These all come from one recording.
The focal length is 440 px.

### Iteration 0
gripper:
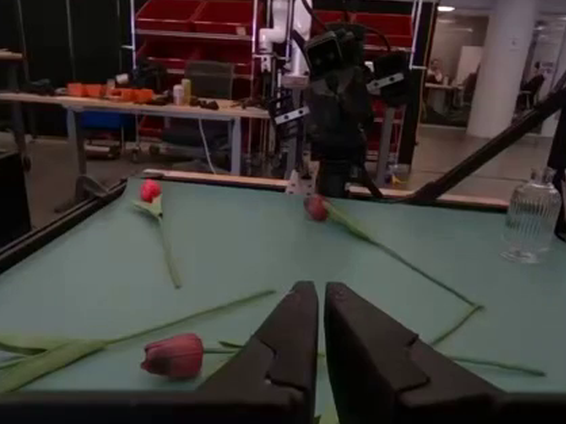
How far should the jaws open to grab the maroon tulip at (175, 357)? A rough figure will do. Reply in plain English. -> 4 centimetres, roughly.

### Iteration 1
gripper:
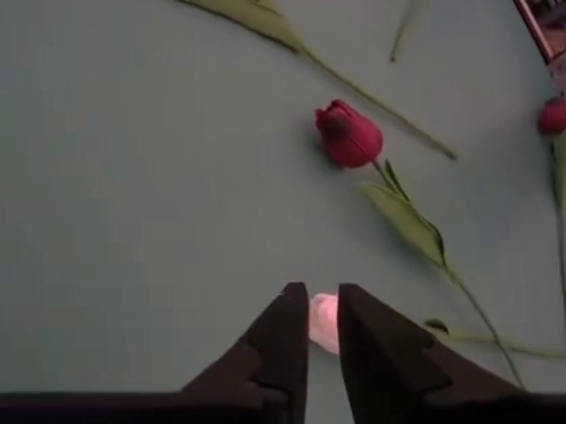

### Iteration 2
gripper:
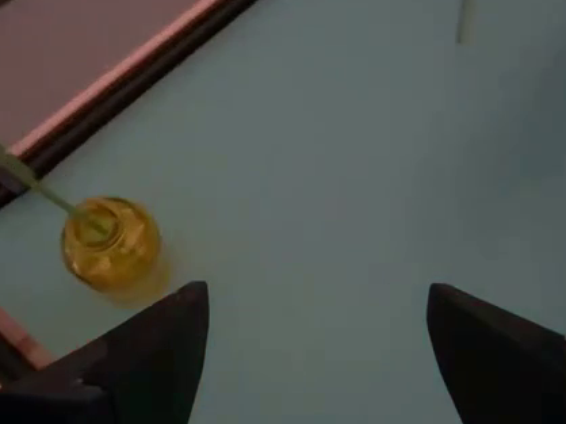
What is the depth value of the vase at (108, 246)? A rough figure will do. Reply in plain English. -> I'd estimate 28 centimetres.
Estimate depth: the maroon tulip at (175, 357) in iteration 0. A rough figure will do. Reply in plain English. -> 33 centimetres, roughly.
